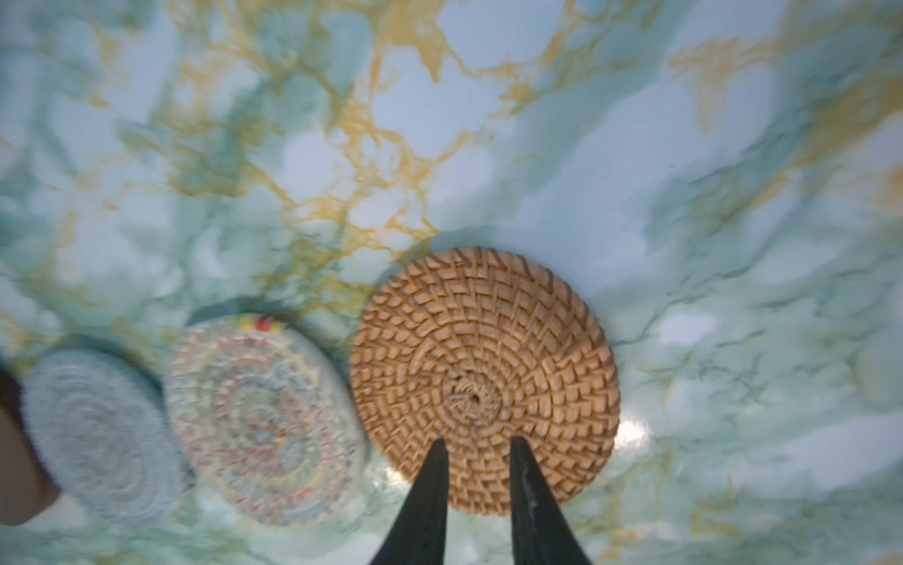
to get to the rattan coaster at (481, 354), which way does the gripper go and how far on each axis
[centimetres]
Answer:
0.4 centimetres to the right, 1.3 centimetres up, 2.9 centimetres forward
